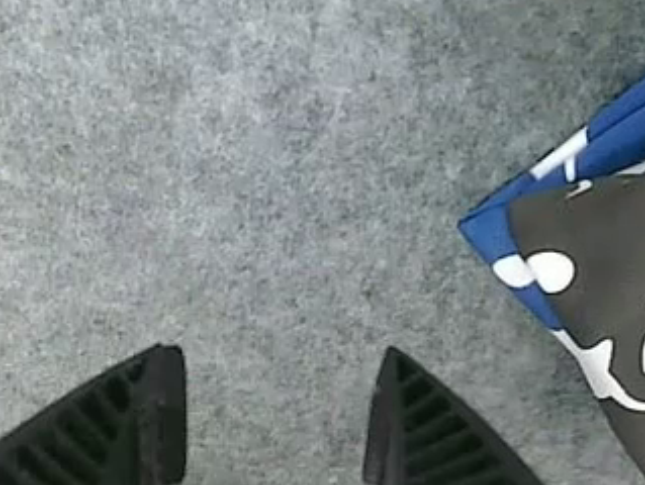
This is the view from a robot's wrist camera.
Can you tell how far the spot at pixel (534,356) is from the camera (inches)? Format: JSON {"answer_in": 9.9}
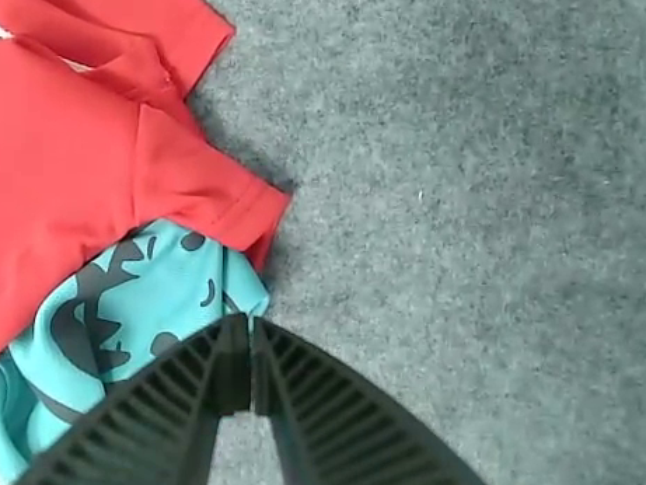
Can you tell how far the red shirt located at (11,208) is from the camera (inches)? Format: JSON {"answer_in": 8.7}
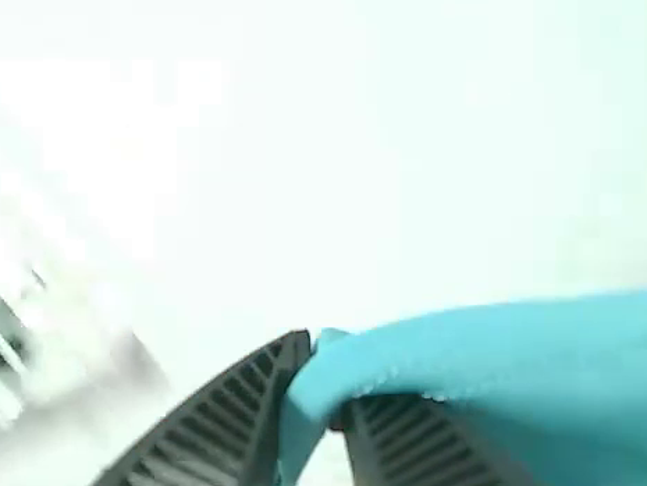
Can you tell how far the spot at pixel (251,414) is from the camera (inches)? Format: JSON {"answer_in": 4.2}
